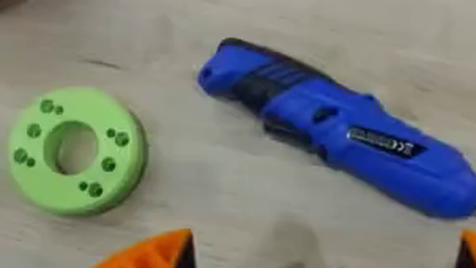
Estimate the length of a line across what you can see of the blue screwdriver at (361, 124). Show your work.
Actual span ≈ 5.1 cm
Edges: (337, 170), (375, 99)
Span in the image = √((375 - 337)² + (170 - 99)²) = 81 px
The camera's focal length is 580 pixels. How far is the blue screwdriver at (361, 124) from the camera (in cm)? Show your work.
Depth = focal length × actual span / span in the image = 580 × 5.1 / 81 = 36.5 cm
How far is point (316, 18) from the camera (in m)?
0.399
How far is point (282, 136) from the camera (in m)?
0.386
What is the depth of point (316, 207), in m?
0.404
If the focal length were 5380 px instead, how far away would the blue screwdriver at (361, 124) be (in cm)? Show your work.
Depth = focal length × actual span / span in the image = 5380 × 5.1 / 81 = 338.7 cm
